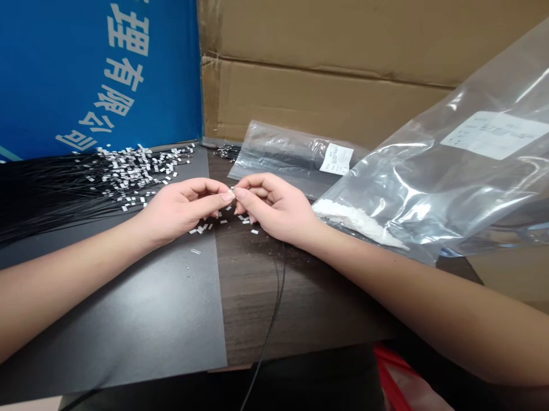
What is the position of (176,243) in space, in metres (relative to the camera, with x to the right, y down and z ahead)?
(-0.135, 0.070, 0.230)

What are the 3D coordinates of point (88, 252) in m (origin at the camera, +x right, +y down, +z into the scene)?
(-0.181, 0.062, 0.142)

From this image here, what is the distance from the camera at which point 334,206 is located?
32.8 cm

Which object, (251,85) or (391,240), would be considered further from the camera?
(391,240)

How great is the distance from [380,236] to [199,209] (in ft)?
0.91

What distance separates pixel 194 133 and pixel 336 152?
0.29m

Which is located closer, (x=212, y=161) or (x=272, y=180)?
(x=272, y=180)

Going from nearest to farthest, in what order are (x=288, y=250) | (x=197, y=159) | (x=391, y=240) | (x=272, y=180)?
(x=272, y=180) → (x=288, y=250) → (x=391, y=240) → (x=197, y=159)

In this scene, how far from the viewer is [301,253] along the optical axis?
0.900 feet

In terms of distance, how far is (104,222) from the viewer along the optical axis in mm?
225

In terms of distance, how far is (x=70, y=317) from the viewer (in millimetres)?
154

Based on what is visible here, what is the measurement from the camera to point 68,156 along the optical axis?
0.23m

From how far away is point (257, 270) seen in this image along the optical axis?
24.0 cm

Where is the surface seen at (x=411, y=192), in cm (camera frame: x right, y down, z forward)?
(19.3, -2.5, 31.5)

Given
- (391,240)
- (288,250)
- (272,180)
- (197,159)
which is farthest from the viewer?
(197,159)

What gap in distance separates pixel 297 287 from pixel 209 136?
37.7 cm

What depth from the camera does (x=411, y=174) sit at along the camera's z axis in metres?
0.32

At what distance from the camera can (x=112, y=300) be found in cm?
17.0

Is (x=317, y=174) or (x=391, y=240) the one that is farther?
(x=317, y=174)

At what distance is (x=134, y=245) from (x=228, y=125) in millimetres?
313

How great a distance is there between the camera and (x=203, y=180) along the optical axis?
21.1 centimetres

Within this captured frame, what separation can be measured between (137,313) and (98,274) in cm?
7.2

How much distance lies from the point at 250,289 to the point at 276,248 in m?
0.08
